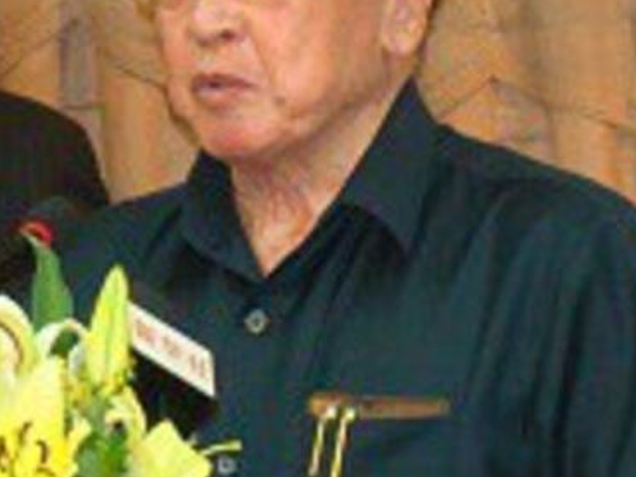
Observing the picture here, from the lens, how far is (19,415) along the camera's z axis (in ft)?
11.6

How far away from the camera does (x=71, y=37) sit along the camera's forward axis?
7.24m

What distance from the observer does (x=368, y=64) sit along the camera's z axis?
5135mm

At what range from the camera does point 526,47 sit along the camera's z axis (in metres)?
6.92

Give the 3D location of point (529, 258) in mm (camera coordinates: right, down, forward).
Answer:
(197, 18, 4802)

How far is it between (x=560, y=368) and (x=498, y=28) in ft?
7.52

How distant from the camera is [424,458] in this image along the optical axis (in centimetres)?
469

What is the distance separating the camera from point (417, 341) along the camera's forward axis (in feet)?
15.7

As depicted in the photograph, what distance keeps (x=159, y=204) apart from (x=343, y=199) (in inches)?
13.8

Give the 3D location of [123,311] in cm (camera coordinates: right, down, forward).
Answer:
(-14, 5, 367)

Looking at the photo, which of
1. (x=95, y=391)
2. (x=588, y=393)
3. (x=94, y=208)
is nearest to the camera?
(x=95, y=391)

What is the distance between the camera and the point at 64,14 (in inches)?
284

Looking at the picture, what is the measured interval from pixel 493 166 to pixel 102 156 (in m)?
2.18

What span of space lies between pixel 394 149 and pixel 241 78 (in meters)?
0.17

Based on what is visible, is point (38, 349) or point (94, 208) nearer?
point (38, 349)

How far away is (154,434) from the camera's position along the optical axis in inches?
143

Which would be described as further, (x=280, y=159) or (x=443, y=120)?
(x=443, y=120)

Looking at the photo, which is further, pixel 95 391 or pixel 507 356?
pixel 507 356

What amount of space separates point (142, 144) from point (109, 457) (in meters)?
3.55

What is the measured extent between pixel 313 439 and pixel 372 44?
54 centimetres

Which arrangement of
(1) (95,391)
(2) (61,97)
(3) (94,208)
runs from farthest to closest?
(2) (61,97) > (3) (94,208) > (1) (95,391)

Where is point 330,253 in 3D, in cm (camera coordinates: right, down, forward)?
(1, 1, 498)

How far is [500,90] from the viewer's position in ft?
22.7
